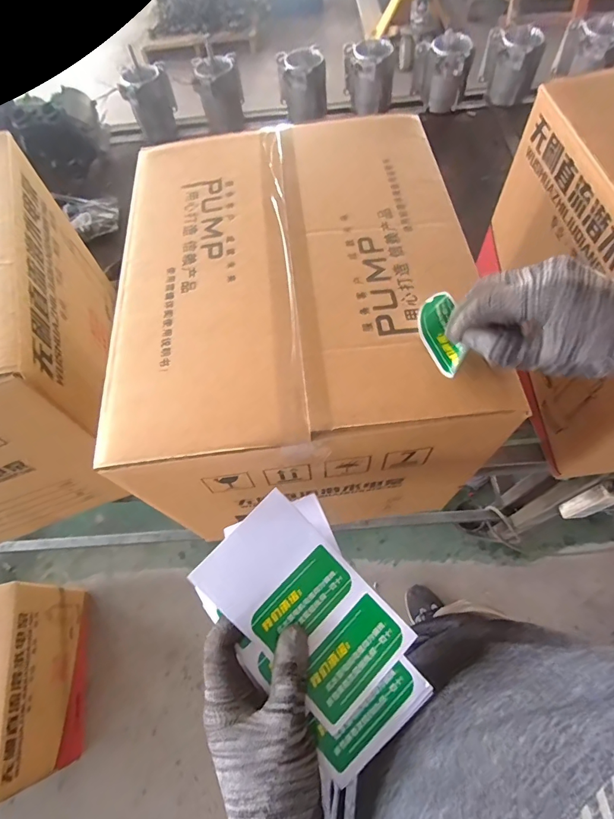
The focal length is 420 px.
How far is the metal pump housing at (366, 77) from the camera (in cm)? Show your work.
Edges: (369, 38), (369, 114)
Real size ~ 19.9 cm
Apparent size = 114 - 38 = 76 px
Depth = focal length * real size / apparent size = 420 * 19.9 / 76 = 110.0 cm
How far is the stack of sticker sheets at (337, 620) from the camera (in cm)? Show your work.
Edges: (230, 525), (387, 743)
Real size ~ 20.8 cm
Apparent size = sqrt((387 - 230)**2 + (743 - 525)**2) = 269 px
Depth = focal length * real size / apparent size = 420 * 20.8 / 269 = 32.5 cm
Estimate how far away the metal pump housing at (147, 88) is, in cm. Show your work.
Edges: (128, 47), (178, 137)
Real size ~ 27.3 cm
Apparent size = sqrt((178 - 128)**2 + (137 - 47)**2) = 103 px
Depth = focal length * real size / apparent size = 420 * 27.3 / 103 = 111.3 cm
